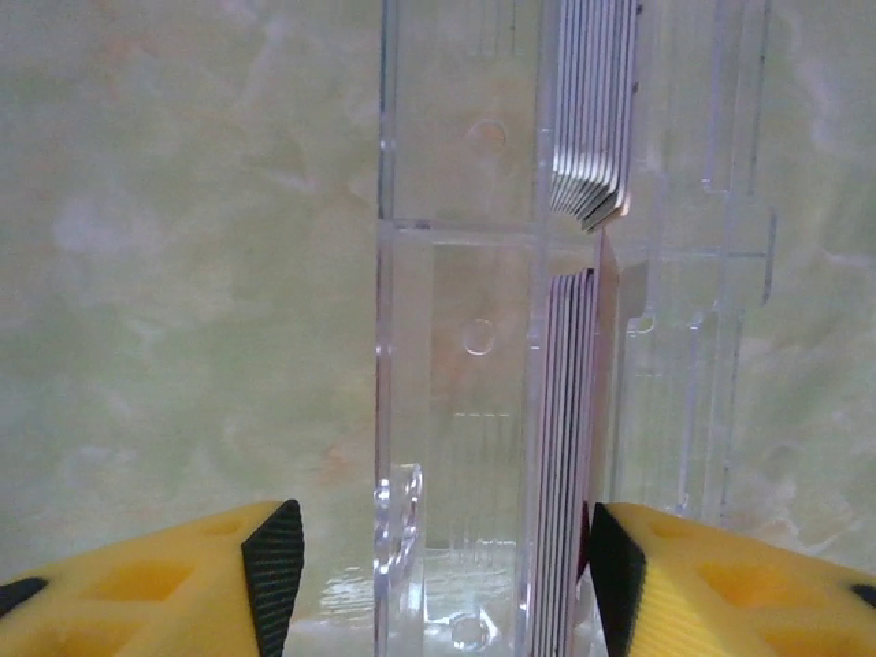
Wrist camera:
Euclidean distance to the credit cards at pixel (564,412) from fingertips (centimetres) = 3.2
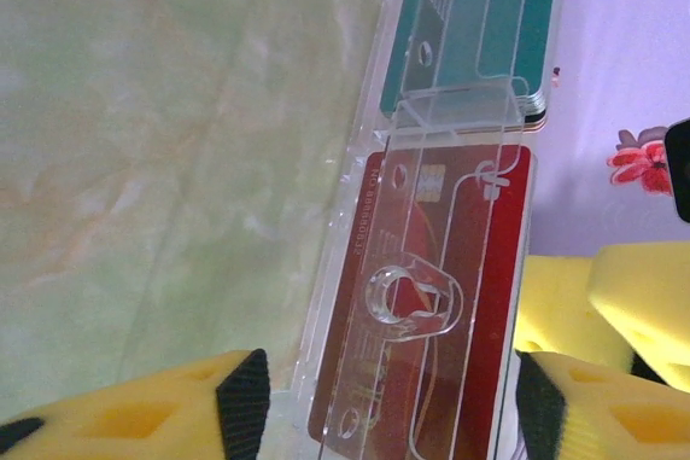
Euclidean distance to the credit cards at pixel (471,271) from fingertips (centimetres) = 2.9
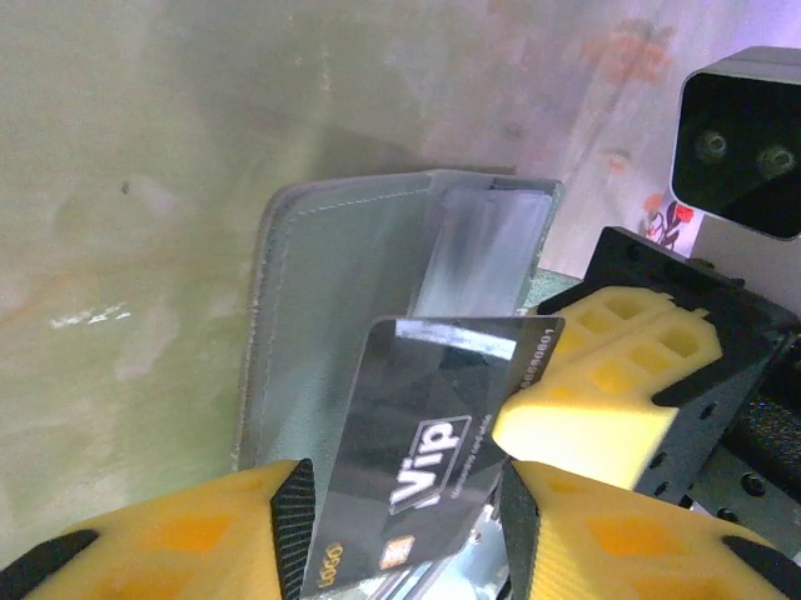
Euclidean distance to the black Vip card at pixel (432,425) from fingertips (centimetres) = 2.3
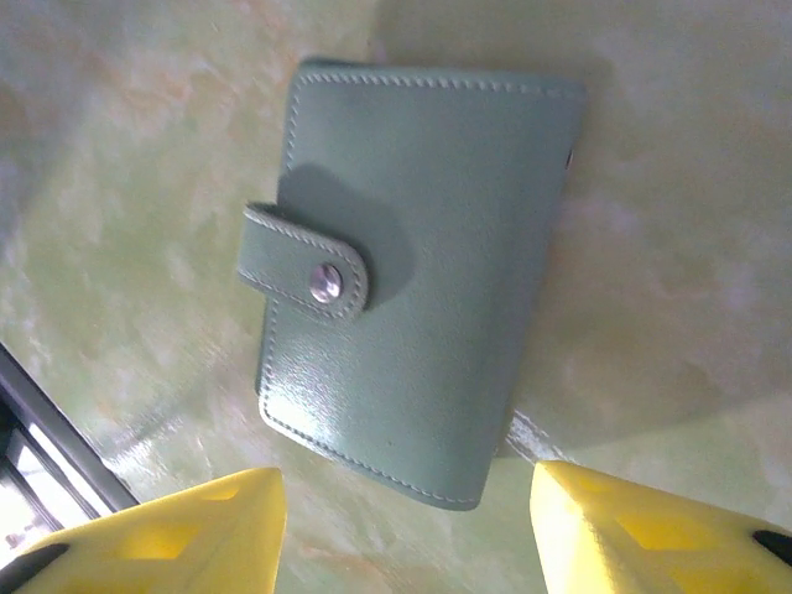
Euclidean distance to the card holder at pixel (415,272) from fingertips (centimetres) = 4.9
